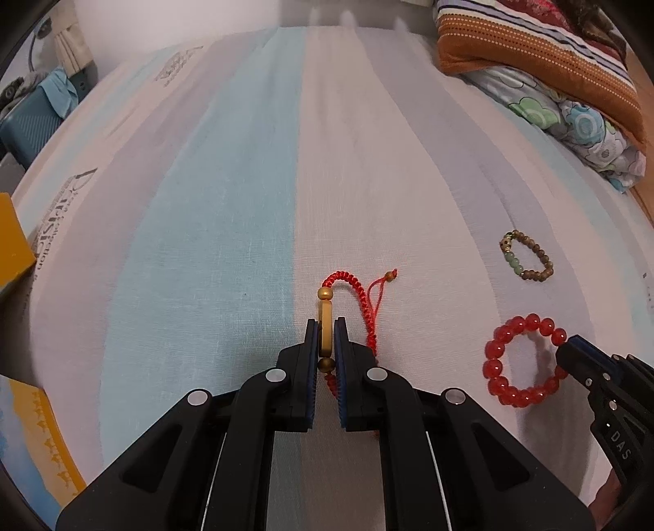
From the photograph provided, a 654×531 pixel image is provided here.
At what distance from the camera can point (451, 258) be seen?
0.18 m

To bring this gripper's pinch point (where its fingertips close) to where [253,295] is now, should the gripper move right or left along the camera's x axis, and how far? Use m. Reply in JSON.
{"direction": "left", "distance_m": 0.046}

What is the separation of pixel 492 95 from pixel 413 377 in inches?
27.20

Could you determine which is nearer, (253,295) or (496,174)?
(253,295)

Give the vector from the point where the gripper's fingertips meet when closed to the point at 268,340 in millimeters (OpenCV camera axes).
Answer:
(-33, 8, 12)

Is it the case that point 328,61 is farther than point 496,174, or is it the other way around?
point 328,61

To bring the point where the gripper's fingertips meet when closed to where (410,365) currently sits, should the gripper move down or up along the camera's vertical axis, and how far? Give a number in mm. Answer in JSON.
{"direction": "down", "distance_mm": 23}

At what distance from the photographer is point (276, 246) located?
17.6 cm

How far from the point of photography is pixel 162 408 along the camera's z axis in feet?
0.38

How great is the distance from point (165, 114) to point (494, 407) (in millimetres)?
559

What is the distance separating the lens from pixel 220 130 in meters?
0.26

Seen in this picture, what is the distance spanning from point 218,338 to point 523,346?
217 mm

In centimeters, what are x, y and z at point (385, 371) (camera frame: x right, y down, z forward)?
(2.0, 3.4, 7.7)

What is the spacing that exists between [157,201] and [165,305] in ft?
0.38

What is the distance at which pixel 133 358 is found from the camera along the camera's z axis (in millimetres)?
128

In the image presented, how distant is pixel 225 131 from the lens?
25.8 centimetres

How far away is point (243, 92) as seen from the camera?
0.32 m

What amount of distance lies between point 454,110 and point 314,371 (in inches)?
17.95

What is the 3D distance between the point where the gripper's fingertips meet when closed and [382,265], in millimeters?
67

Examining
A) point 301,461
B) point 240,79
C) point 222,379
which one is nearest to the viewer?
point 301,461

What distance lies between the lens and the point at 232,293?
0.16m

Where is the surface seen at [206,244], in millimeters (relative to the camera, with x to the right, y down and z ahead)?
(-90, -18, 176)

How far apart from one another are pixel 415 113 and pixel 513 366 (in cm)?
34.2

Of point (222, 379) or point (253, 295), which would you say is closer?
point (222, 379)

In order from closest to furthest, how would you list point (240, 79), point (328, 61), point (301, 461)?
point (301, 461) < point (240, 79) < point (328, 61)

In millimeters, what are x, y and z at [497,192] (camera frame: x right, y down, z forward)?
(191, -84, 223)

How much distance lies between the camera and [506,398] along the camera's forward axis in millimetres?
119
